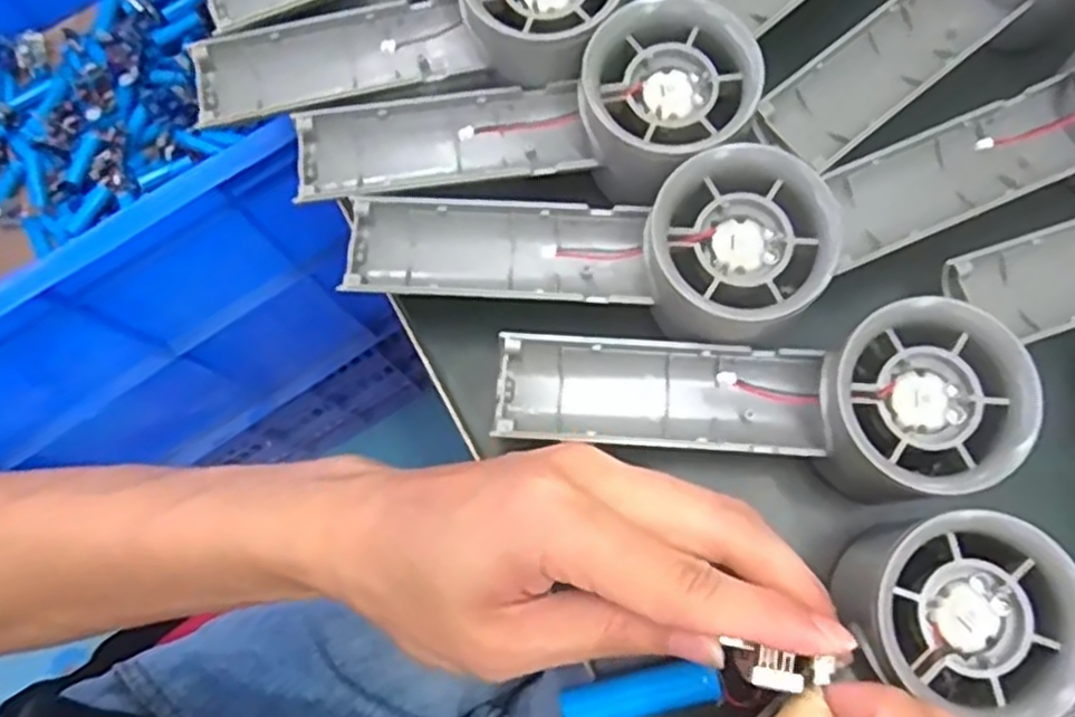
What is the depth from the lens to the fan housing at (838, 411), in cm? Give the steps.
Edges: (493, 432), (1042, 387)
Real span across the line of sight ≈ 17.7 cm
Span in pixels = sqrt((1042 - 493)^2 + (432 - 387)^2) = 551 px
Focal length ≈ 810 px
Depth = focal length * real span / span in pixels = 810 * 17.7 / 551 = 26.0 cm
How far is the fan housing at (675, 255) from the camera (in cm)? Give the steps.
Edges: (350, 242), (844, 242)
Real span across the line of sight ≈ 15.9 cm
Span in pixels = 844 - 350 = 494 px
Depth = focal length * real span / span in pixels = 810 * 15.9 / 494 = 26.1 cm
